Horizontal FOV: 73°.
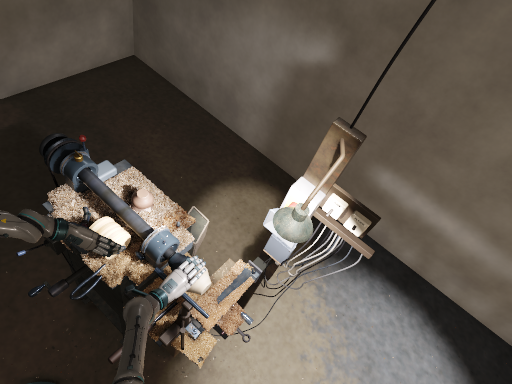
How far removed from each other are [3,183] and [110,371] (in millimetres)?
1497

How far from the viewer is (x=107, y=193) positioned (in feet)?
4.250

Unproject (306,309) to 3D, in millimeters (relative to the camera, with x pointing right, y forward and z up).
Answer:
(348, 2367, -809)

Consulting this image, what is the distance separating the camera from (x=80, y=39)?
303.2 centimetres

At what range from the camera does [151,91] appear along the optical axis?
10.934 ft

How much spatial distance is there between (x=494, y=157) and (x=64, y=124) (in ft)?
10.131

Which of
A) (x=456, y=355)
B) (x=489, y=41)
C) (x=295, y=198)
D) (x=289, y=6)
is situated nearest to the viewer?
(x=295, y=198)

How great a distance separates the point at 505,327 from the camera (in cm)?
254.4

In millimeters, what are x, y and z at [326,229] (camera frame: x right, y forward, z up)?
(582, 2836, -309)

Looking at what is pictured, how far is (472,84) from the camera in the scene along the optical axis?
6.117ft

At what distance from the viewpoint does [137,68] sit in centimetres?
349.2

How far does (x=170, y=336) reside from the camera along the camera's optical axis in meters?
1.228

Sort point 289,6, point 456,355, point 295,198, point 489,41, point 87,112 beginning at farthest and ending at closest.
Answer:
1. point 87,112
2. point 456,355
3. point 289,6
4. point 489,41
5. point 295,198

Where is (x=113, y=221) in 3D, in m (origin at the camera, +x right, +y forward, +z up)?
(-0.522, 1.260, -0.108)

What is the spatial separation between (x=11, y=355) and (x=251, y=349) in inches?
51.17

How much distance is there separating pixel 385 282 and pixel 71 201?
2.269m

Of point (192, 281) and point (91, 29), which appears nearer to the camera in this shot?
point (192, 281)

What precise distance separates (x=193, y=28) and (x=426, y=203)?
2314mm

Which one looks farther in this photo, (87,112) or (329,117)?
(87,112)

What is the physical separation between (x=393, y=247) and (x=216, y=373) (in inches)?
66.45

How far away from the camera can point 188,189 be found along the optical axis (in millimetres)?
2735

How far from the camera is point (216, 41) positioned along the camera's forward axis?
2823mm

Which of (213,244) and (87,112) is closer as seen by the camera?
(213,244)
